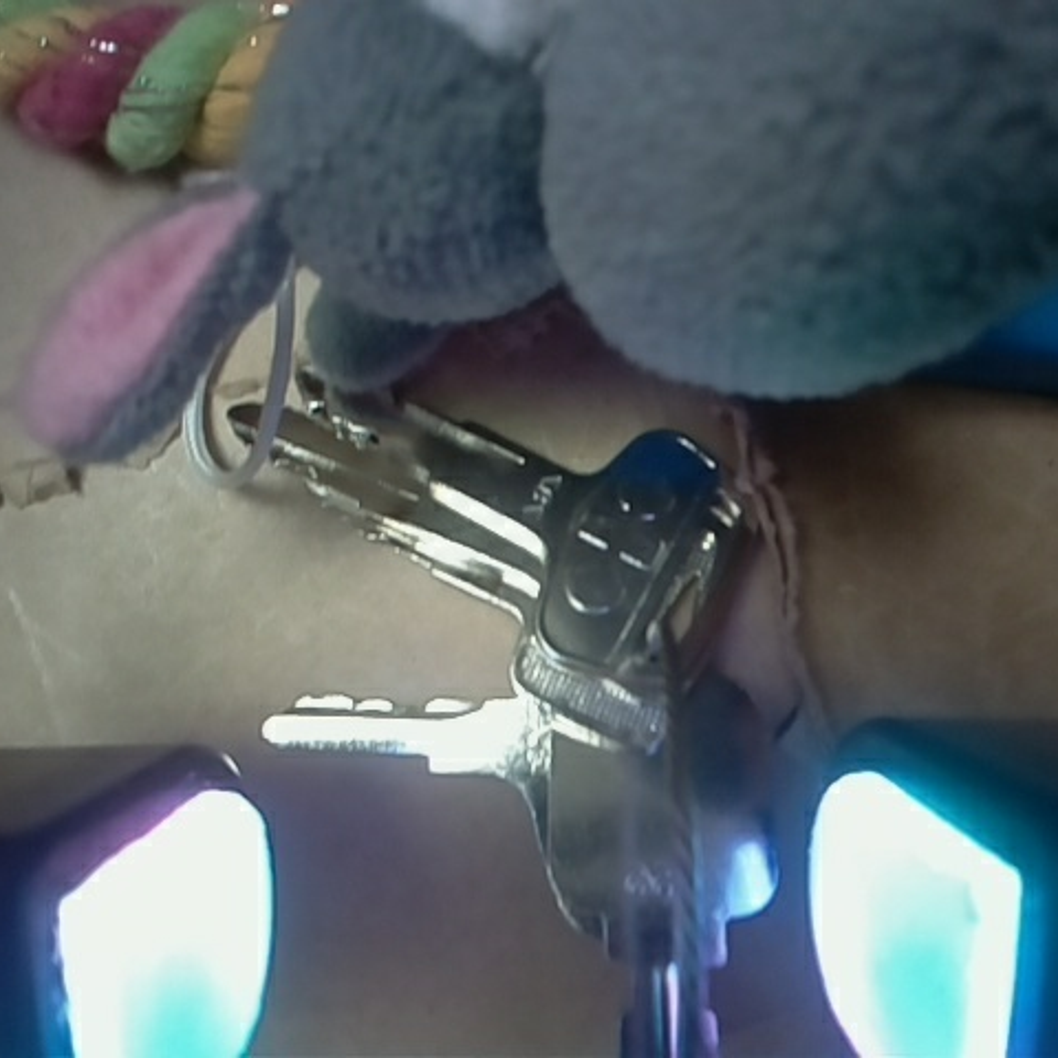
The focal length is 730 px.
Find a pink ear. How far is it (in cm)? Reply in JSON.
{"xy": [106, 336], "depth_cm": 5.0}
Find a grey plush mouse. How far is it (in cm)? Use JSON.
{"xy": [787, 197], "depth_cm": 3.1}
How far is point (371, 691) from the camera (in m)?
0.09
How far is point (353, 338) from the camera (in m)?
0.08
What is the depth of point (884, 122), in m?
0.03
